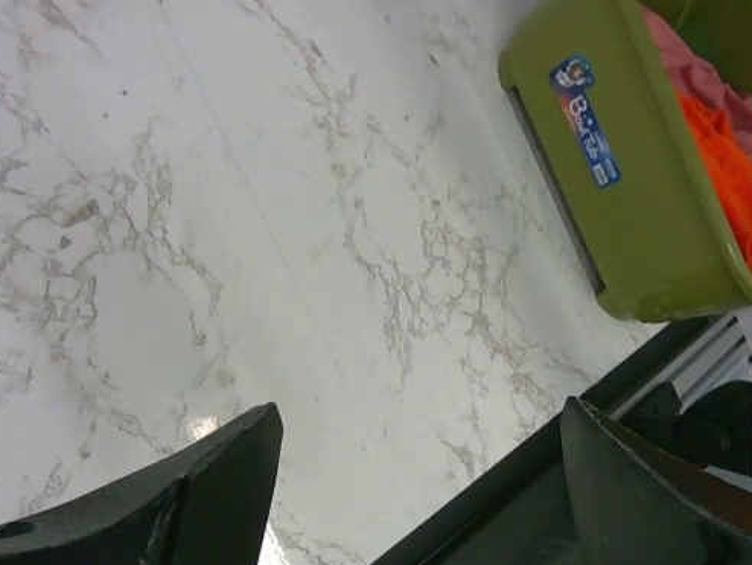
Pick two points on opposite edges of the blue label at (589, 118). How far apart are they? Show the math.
Actual size ~ 12.0 cm
Edges: (565, 62), (617, 182)
Size in pixels = sqrt((617 - 565)**2 + (182 - 62)**2) = 131 px
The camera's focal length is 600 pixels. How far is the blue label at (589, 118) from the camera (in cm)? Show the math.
Distance = focal length * actual size / size in pixels = 600 * 12.0 / 131 = 55.0 cm
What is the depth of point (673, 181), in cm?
51.0
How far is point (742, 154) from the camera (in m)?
0.617
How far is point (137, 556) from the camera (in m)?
0.077
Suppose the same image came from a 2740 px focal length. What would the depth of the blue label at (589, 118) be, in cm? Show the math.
Distance = focal length * actual size / size in pixels = 2740 * 12.0 / 131 = 251.0 cm
